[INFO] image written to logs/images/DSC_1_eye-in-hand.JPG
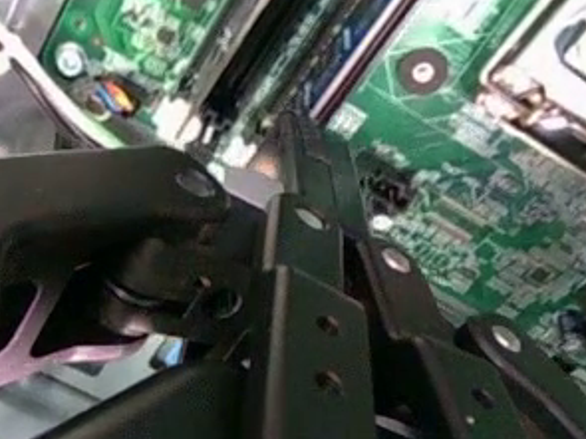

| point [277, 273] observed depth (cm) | 10.3 |
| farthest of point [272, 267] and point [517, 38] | point [517, 38] |
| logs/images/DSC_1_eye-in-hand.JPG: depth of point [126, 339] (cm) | 11.1 |
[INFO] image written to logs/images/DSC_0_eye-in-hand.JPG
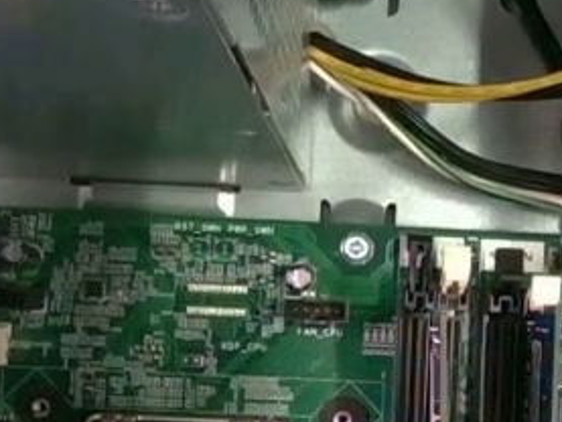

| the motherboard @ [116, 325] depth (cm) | 20.7 |
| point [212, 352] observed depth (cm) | 20.4 |
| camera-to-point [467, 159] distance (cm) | 19.7 |
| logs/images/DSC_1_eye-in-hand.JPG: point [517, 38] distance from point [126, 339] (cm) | 11.9 |
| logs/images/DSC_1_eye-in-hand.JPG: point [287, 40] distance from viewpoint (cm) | 18.1 |
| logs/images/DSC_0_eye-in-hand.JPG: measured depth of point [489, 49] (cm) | 21.6 |
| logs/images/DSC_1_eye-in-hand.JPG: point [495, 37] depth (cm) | 18.6 |
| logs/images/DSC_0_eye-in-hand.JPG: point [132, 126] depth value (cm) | 14.2 |
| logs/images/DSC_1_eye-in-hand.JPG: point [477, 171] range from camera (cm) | 20.5 |
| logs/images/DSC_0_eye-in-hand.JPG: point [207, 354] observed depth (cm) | 20.4 |
